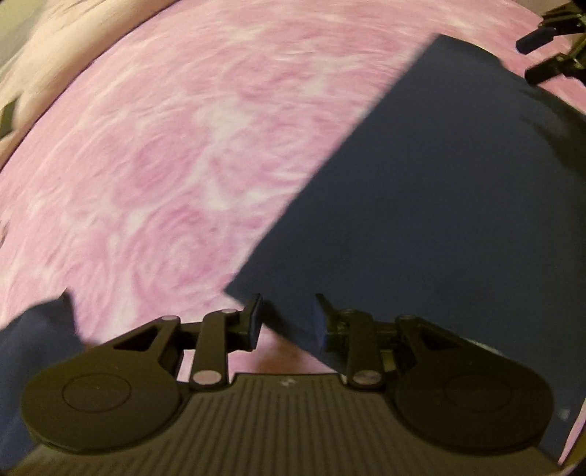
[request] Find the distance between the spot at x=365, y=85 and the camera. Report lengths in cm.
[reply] approximately 24.5 cm
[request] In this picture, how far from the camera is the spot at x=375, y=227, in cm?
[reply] approximately 19.1 cm
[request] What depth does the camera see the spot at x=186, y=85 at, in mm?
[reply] approximately 291 mm
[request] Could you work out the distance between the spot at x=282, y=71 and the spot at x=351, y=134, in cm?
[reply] approximately 13.1 cm
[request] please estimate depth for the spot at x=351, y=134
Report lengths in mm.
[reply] approximately 223 mm
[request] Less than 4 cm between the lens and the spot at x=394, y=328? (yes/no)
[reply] no
